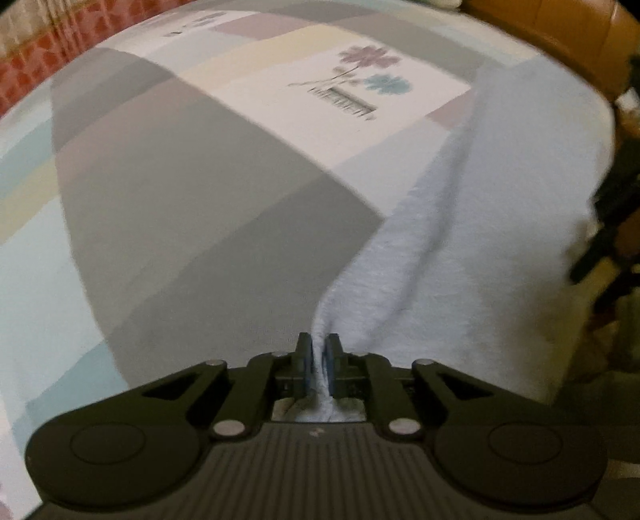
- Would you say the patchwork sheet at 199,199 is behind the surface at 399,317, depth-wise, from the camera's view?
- Yep
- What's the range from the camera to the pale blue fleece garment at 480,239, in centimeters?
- 23.3 cm
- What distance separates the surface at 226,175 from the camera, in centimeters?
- 27.0 cm
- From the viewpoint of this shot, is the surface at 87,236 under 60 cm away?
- Yep
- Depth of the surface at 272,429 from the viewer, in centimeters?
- 6.0 cm
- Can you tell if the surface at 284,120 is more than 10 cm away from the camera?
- Yep
